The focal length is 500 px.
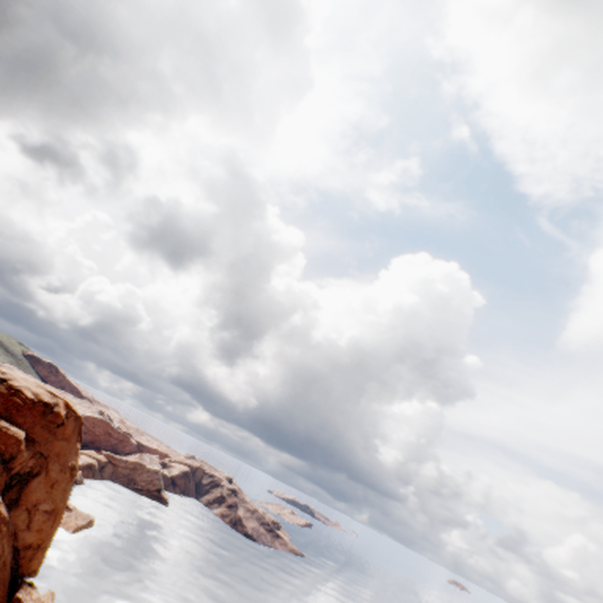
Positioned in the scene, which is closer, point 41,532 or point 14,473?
point 14,473

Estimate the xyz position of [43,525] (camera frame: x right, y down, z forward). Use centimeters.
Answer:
(-2882, 2505, 4992)

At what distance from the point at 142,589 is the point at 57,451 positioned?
24974 millimetres

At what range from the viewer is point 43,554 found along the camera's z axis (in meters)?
51.1

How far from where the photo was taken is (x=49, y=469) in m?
51.5

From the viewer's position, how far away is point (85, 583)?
5518 centimetres

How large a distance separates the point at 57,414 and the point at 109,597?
2393 cm

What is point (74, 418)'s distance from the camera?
56.5 metres

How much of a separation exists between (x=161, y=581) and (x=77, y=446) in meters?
27.4

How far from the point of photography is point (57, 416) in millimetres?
52891

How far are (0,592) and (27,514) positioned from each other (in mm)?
9482

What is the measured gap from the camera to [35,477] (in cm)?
4956

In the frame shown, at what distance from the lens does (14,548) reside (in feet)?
151

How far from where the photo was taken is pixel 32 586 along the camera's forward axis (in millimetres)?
44492

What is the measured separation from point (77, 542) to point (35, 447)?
89.7ft

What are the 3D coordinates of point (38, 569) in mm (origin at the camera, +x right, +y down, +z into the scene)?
(-30309, 30983, 50838)

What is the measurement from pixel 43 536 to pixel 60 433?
11.6 meters

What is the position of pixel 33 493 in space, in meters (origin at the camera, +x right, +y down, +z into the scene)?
(-29.17, 21.02, 49.06)

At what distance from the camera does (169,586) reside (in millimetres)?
68329
